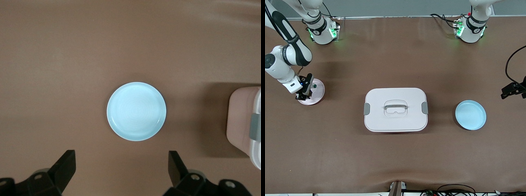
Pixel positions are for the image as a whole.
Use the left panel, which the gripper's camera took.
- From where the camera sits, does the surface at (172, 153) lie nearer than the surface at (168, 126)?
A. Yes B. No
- A
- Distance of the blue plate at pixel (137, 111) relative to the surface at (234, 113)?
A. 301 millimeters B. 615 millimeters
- A
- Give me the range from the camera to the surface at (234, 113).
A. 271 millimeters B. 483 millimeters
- B
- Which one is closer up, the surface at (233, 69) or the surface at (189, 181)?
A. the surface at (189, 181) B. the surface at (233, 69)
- A
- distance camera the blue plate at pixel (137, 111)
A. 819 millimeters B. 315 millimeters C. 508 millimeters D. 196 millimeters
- C
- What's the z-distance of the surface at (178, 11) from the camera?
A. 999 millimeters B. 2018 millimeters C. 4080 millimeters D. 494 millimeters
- D
